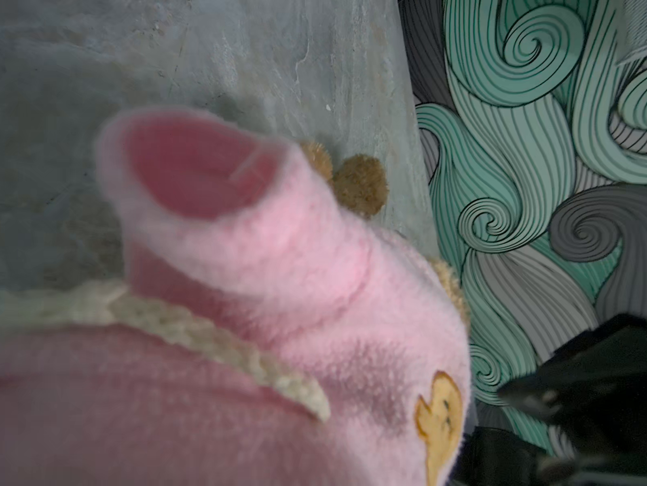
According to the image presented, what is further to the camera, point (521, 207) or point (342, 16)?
point (521, 207)

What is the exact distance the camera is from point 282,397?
60 mm

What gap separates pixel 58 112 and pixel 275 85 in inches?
7.47

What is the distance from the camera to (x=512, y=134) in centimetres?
58.3

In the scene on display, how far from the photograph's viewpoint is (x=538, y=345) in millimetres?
631

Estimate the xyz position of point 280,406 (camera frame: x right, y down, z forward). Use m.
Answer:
(-0.010, 0.034, 0.059)

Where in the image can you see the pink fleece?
[250, 295]

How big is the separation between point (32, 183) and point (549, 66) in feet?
2.408

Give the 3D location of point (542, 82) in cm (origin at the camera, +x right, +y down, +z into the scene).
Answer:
(39.2, -27.2, 54.5)

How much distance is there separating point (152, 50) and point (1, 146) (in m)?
0.113

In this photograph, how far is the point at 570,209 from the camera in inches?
22.11

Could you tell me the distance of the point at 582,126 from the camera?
1.739 feet

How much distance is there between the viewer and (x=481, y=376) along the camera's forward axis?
71.0 cm

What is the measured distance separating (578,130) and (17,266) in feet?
2.472

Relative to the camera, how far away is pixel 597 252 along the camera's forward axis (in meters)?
0.554

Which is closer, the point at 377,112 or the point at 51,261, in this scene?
the point at 51,261

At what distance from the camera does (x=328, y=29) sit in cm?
37.0

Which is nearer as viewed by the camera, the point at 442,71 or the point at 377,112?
the point at 377,112
